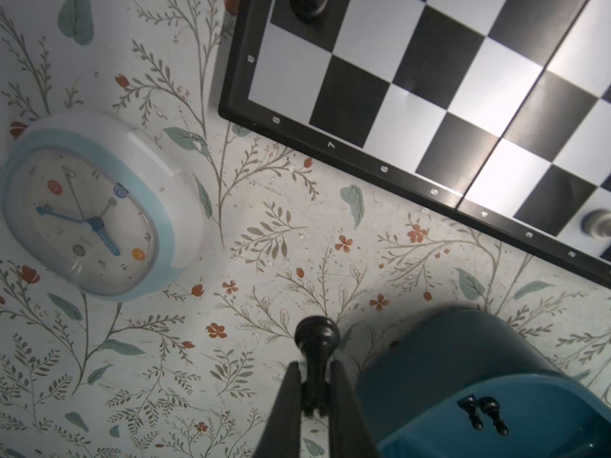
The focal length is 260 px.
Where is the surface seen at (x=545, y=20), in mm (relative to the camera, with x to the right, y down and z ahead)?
(108, -87, 112)

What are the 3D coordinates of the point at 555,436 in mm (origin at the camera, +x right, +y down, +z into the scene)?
(239, 185, 237)

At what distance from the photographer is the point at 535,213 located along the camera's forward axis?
145 millimetres

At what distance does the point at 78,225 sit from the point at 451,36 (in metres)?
0.22

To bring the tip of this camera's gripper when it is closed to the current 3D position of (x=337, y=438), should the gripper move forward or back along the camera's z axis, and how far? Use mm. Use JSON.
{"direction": "back", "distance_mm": 31}

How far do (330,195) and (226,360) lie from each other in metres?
0.17

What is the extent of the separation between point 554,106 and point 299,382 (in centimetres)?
16.8

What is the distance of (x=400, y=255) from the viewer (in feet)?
0.59

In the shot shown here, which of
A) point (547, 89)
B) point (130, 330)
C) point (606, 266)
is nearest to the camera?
point (547, 89)

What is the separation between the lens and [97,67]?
0.489ft

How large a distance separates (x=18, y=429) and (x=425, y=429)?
437mm

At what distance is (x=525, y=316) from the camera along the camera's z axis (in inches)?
7.52

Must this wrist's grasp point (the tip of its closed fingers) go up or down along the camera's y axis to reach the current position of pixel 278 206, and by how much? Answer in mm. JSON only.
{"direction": "up", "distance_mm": 65}

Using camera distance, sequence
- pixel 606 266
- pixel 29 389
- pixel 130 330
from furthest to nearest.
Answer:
pixel 29 389, pixel 130 330, pixel 606 266

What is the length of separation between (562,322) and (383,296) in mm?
139

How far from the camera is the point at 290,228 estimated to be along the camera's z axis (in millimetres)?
178

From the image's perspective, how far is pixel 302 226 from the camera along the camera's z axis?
6.95 inches

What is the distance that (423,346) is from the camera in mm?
175

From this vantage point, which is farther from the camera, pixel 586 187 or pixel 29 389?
pixel 29 389

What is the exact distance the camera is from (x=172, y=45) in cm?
14.2

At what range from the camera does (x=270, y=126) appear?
0.14m

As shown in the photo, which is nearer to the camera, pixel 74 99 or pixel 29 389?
pixel 74 99

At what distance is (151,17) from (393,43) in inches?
4.95

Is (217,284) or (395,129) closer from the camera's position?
(395,129)

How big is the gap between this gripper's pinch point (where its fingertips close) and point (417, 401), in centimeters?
9.7

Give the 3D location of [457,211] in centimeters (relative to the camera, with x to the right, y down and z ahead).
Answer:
(8.9, -1.0, 14.8)

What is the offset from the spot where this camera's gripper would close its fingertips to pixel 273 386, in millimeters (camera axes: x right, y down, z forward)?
(-31, 86, 146)
